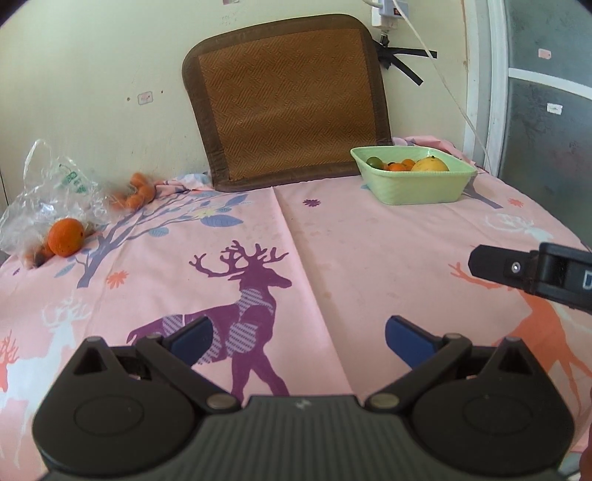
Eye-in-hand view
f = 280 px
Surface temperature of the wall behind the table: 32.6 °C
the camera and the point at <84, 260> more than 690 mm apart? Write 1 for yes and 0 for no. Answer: 0
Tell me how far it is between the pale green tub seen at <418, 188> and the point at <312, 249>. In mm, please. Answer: 182 mm
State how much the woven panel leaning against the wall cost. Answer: I can't tell from the photo how much the woven panel cost.
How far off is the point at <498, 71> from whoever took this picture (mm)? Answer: 407 mm
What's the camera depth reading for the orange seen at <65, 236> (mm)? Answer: 326 mm
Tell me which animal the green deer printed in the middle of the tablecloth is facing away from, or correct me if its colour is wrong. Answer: The deer printed in the middle of the cloth is purple, not green.
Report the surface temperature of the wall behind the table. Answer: The surface temperature of the wall behind the table is 32.6 °C.
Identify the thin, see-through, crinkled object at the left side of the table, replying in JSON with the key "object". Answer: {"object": "plastic bag"}
